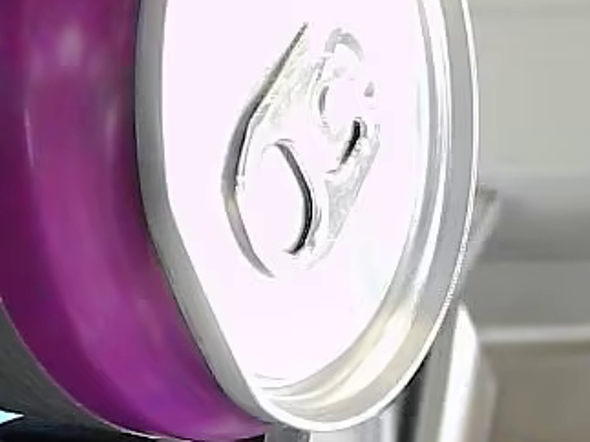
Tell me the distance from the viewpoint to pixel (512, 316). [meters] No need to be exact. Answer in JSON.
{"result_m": 2.4}
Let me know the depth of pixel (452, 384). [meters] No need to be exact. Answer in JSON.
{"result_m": 2.1}
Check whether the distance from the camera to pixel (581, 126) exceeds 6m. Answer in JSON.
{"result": false}
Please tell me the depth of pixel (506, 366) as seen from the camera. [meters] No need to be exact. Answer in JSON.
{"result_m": 2.3}
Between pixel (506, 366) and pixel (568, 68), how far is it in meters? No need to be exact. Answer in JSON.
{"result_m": 0.5}
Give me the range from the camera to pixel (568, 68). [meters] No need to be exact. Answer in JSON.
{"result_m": 2.3}
